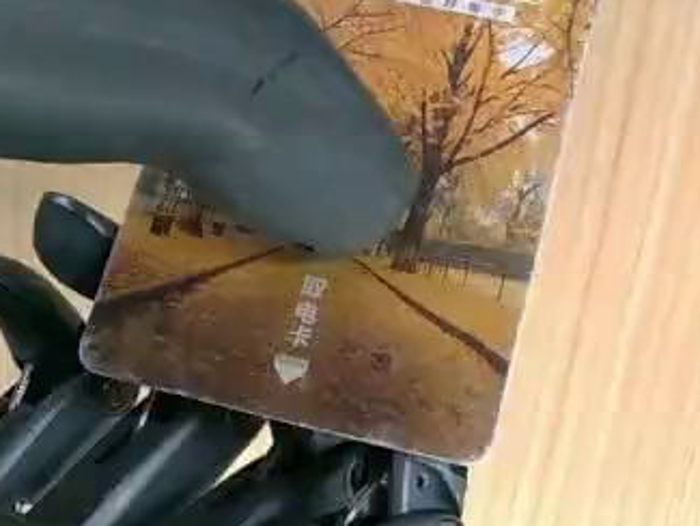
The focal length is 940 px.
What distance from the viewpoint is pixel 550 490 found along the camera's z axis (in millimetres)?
262

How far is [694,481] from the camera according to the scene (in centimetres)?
28.1

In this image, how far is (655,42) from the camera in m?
0.238

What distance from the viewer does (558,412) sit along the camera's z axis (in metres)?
0.257

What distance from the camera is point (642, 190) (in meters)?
0.247

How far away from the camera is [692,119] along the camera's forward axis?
0.247 metres
